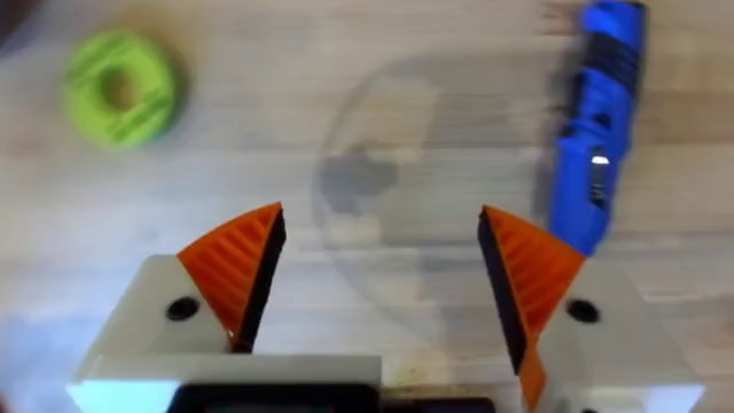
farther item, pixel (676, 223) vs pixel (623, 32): Pixel (676, 223).
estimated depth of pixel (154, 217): 379mm.
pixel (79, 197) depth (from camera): 377mm.
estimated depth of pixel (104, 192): 376mm.
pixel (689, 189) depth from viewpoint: 367mm.
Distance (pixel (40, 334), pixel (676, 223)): 601mm.
